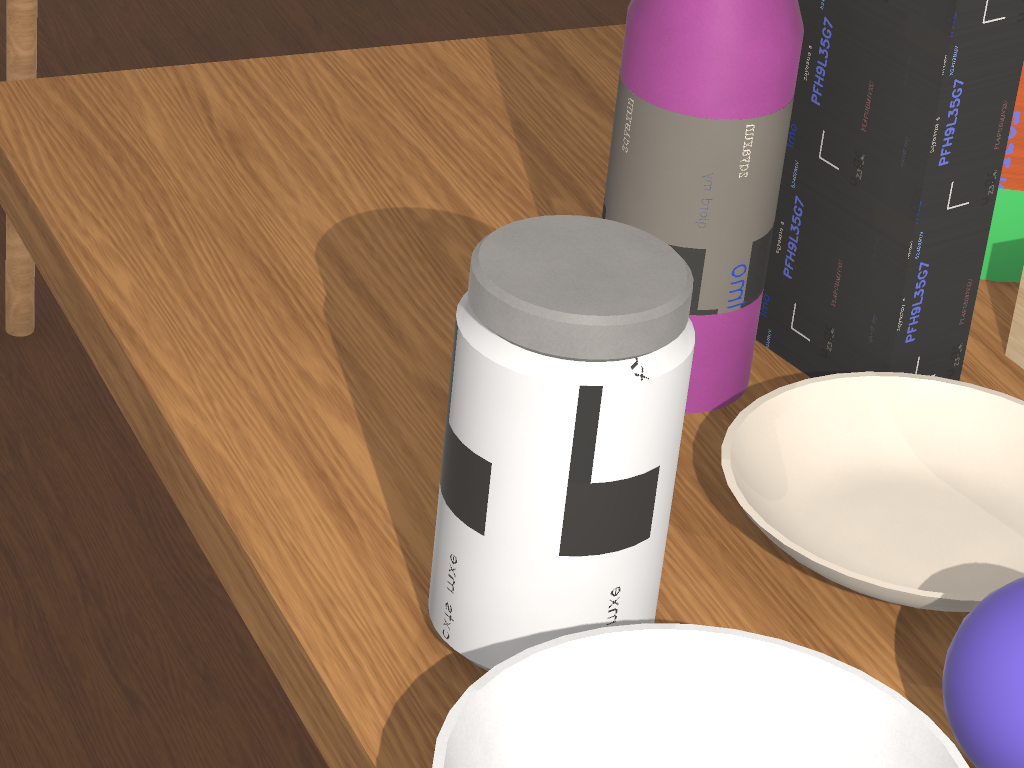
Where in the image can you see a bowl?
(887,483)

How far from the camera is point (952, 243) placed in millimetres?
993

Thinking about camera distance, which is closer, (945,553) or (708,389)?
(945,553)

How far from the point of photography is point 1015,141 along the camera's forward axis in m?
1.091

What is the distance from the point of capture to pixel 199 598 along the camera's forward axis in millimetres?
2468

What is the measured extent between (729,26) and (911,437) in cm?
16.1

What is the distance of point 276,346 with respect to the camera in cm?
102.6

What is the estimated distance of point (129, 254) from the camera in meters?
1.075

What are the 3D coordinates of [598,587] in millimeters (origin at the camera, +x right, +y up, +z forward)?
(26, -60, 845)

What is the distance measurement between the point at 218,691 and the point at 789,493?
4.762 ft

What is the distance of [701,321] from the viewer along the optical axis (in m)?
0.994

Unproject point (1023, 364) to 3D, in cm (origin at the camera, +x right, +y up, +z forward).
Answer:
(19.0, 0.7, 106.3)

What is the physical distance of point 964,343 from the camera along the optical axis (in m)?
1.025

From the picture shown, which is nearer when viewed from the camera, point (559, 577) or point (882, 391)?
point (559, 577)

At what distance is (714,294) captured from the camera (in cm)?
98.9

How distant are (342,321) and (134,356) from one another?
0.264 feet

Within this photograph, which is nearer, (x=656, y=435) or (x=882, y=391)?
(x=656, y=435)

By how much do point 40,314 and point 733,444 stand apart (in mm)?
1987
